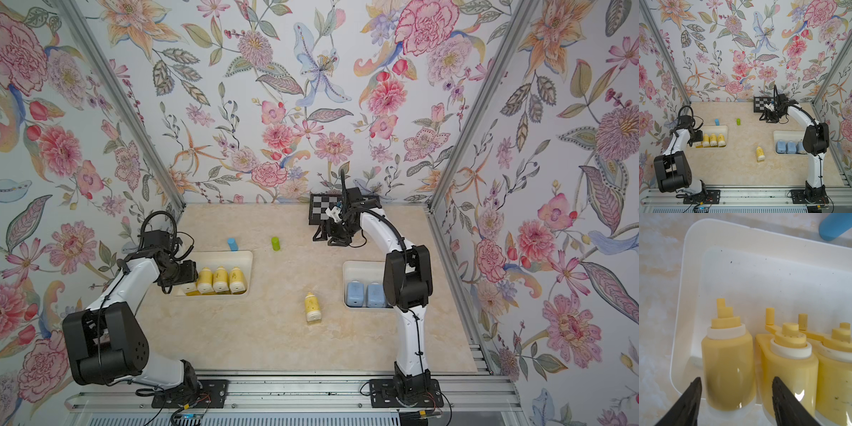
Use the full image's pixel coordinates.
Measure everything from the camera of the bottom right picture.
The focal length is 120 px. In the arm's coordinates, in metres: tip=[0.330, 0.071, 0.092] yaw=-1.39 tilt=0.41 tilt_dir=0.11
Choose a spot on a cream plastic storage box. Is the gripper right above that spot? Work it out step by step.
Cream plastic storage box: at (772, 273)
Spot straight below the gripper: (738, 384)
Gap right in the image ≈ 0.051 m
Gap up in the image ≈ 0.102 m
Image right, in the arm's axes = (cos(yaw), sin(yaw)) = (cos(-1.39), sin(-1.39)) = (0.180, -0.984)
Image up, in the arm's axes = (-sin(yaw), cos(yaw)) = (0.984, 0.180)
Move = gap right × image right + gap up × image up = 0.051 × (0.180, -0.984) + 0.102 × (0.984, 0.180) = (0.110, -0.032) m
Goal = tip + move = (0.330, 0.071) + (0.110, -0.032) = (0.440, 0.039) m
Distance to move = √(0.110² + (-0.032)²) = 0.115 m
Lined up (within 0.02 m)? 0.115 ≥ 0.02, so no
